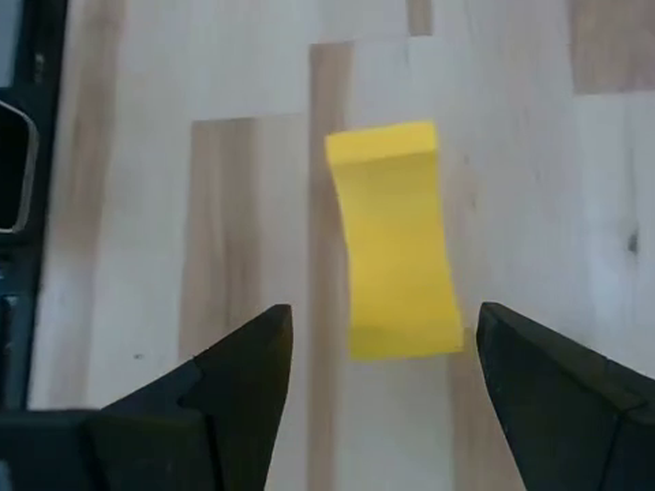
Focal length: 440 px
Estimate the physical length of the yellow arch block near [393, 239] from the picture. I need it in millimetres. 62 mm.
